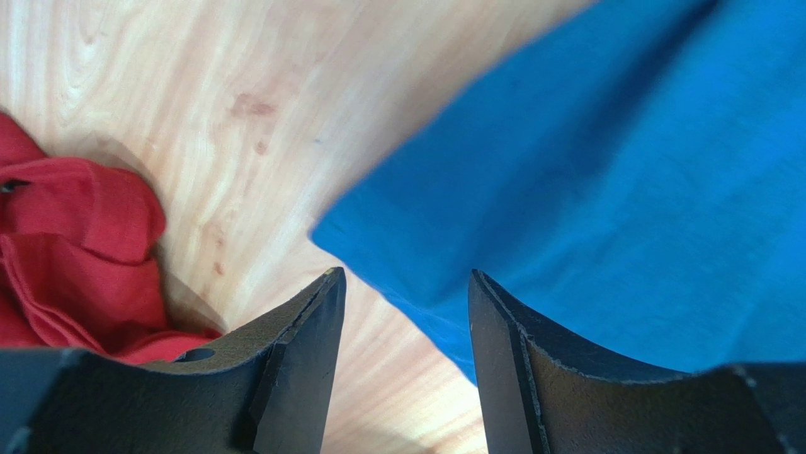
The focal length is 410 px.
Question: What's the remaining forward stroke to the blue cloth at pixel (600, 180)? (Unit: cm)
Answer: 3.2 centimetres

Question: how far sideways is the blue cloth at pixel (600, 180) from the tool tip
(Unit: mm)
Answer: right: 72 millimetres

